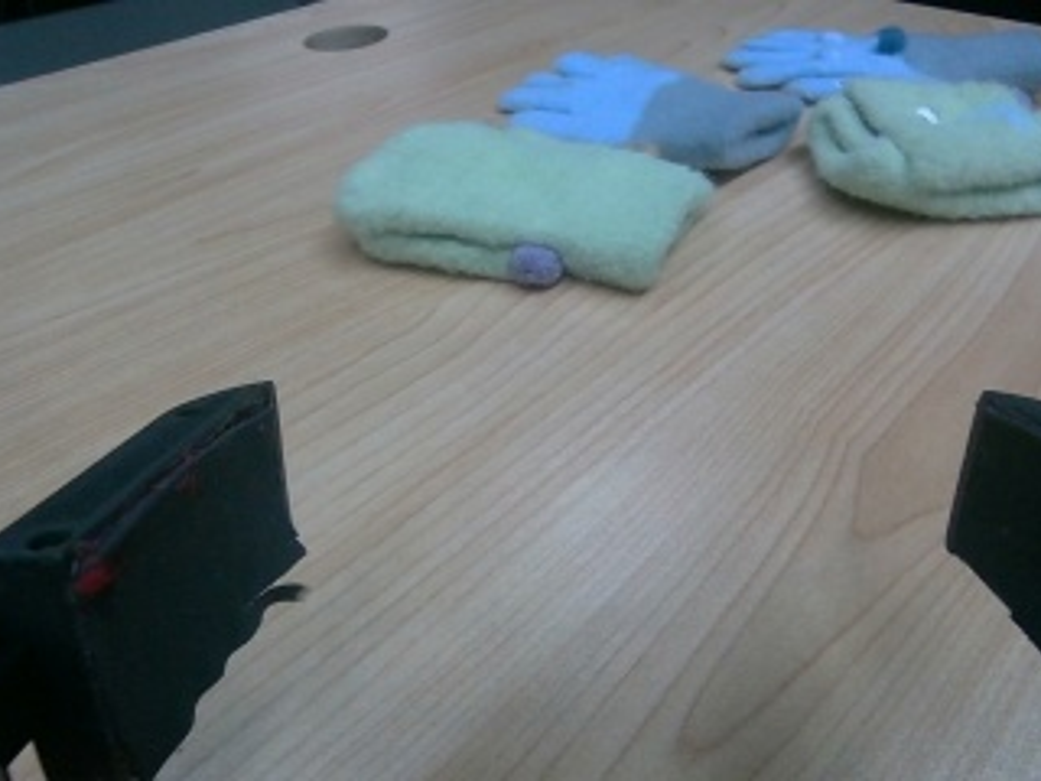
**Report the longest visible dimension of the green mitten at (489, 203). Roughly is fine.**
It's 107 millimetres long.

